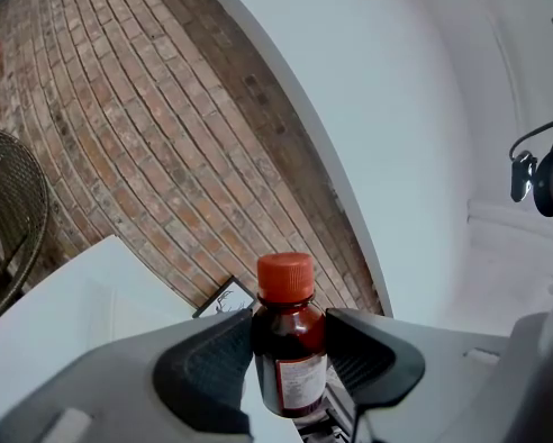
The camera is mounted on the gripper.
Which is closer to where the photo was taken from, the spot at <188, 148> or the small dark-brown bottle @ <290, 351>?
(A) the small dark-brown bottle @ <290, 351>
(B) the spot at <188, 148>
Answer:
A
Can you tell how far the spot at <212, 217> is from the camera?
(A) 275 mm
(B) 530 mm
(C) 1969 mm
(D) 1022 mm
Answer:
B
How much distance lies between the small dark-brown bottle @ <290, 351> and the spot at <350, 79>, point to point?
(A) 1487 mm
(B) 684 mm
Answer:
B
